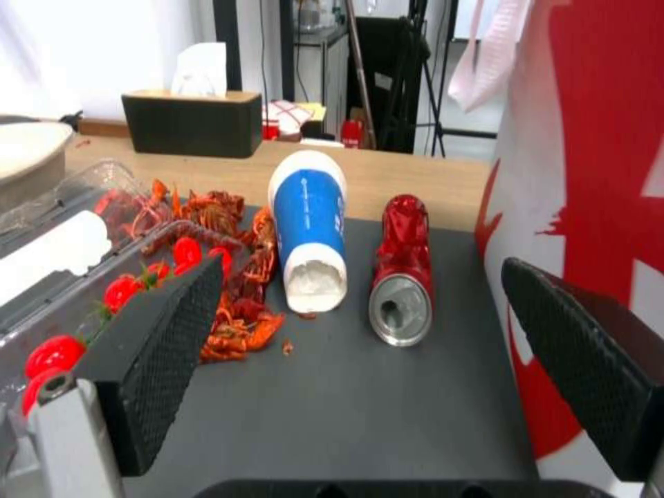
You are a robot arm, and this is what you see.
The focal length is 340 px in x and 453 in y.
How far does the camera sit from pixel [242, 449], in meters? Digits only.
0.228
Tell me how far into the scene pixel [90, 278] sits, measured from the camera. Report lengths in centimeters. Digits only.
30.3
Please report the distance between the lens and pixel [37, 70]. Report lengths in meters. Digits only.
0.721
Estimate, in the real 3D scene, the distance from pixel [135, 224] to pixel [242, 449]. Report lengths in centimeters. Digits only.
24.3
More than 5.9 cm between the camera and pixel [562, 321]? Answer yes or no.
Yes
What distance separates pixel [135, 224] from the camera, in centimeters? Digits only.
36.8
